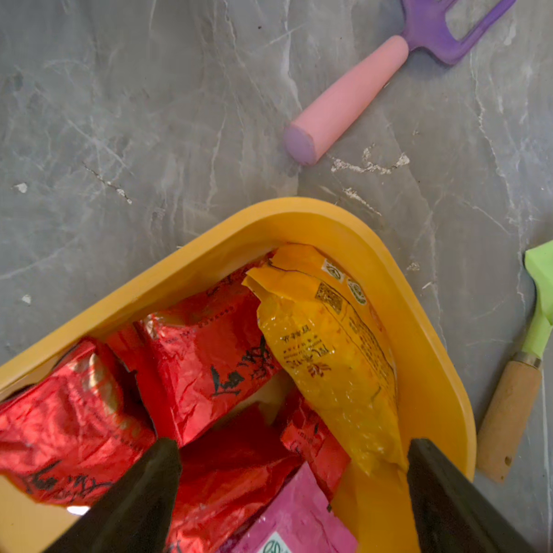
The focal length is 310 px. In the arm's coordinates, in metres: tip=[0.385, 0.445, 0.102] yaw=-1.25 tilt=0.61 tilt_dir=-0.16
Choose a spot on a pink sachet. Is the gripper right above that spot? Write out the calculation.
Pink sachet: at (296, 525)
Going straight down, the gripper lands at: (253, 402)
Error right in the picture ≈ 0.018 m
Error up in the picture ≈ -0.048 m
Picture right, in the arm's axes = (cos(yaw), sin(yaw)) = (cos(-1.25), sin(-1.25)) = (0.315, -0.949)
Picture up, in the arm's axes = (-sin(yaw), cos(yaw)) = (0.949, 0.315)
Move = error right × picture right + error up × picture up = 0.018 × (0.315, -0.949) + (-0.048) × (0.949, 0.315) = (-0.040, -0.032) m
New position = tip + move = (0.385, 0.445) + (-0.040, -0.032) = (0.345, 0.413) m
Length of the move = √((-0.040)² + (-0.032)²) = 0.051 m
Lined up (within 0.02 m)? 0.051 ≥ 0.02, so no
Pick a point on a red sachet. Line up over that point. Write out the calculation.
Red sachet: at (62, 438)
Going straight down, the gripper lands at: (253, 402)
Error right in the picture ≈ -0.071 m
Error up in the picture ≈ 0.000 m
Picture right, in the arm's axes = (cos(yaw), sin(yaw)) = (cos(-1.25), sin(-1.25)) = (0.315, -0.949)
Picture up, in the arm's axes = (-sin(yaw), cos(yaw)) = (0.949, 0.315)
Move = error right × picture right + error up × picture up = -0.071 × (0.315, -0.949) + 0.000 × (0.949, 0.315) = (-0.022, 0.067) m
New position = tip + move = (0.385, 0.445) + (-0.022, 0.067) = (0.363, 0.512) m
Length of the move = √((-0.022)² + 0.067²) = 0.071 m
Lined up before moving (within 0.02 m)? 0.071 ≥ 0.02, so no
